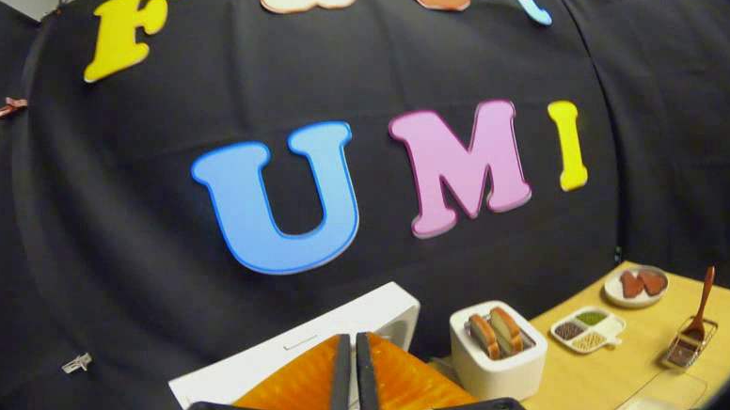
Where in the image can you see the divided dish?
[588, 329]

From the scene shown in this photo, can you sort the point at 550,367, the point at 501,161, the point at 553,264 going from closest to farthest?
1. the point at 550,367
2. the point at 501,161
3. the point at 553,264

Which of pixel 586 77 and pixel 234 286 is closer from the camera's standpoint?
pixel 234 286

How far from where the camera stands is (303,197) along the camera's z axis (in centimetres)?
58.0

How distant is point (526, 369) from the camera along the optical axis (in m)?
0.360

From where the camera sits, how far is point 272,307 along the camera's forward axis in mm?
573

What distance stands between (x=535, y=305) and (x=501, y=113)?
2.034 ft

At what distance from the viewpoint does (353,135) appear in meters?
0.594

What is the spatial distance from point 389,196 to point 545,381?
0.563 m

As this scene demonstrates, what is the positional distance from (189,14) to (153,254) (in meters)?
0.634

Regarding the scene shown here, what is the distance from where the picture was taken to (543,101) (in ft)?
2.316

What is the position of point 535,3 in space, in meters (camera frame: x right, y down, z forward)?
(0.628, -0.800, 0.702)

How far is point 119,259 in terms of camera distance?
47.8 cm

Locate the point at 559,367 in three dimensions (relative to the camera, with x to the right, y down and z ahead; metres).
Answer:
(0.414, 0.385, 0.444)

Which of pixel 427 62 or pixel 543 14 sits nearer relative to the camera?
pixel 427 62

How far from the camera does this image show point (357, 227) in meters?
0.606

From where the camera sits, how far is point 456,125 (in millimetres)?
642

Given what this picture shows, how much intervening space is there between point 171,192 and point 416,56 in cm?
62.4
